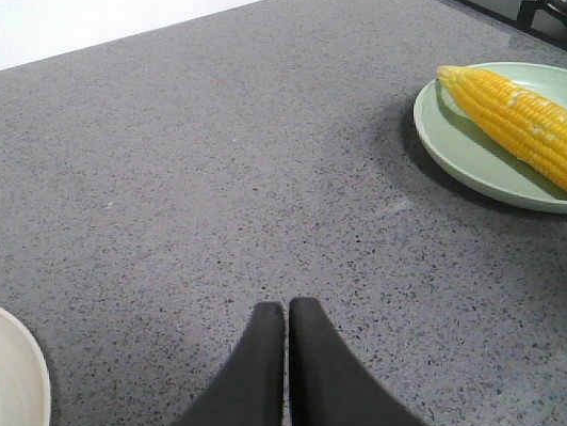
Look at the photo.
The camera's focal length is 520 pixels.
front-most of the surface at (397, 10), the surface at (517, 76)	the surface at (517, 76)
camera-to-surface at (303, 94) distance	518mm
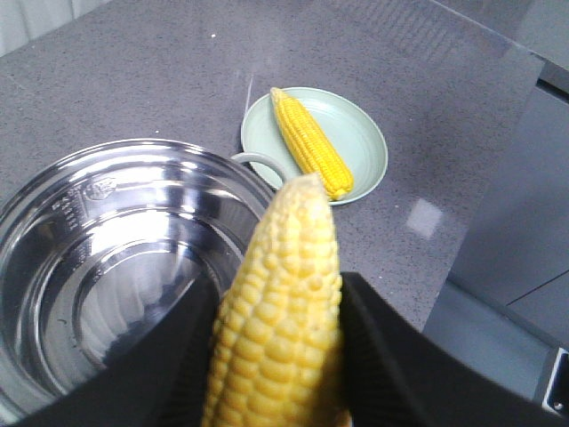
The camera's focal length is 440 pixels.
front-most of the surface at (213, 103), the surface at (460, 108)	the surface at (213, 103)
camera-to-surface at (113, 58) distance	630mm
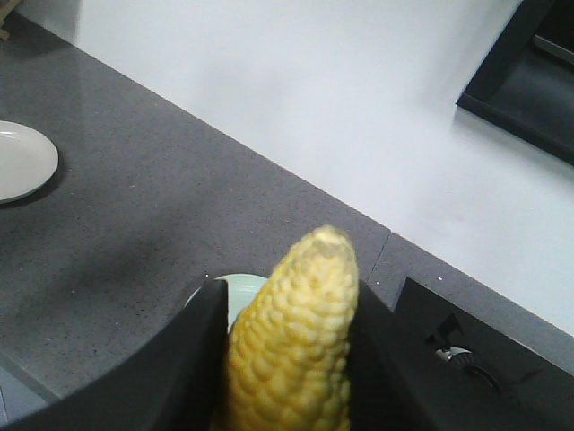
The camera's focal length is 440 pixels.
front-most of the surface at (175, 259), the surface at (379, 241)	the surface at (175, 259)
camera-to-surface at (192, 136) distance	943mm
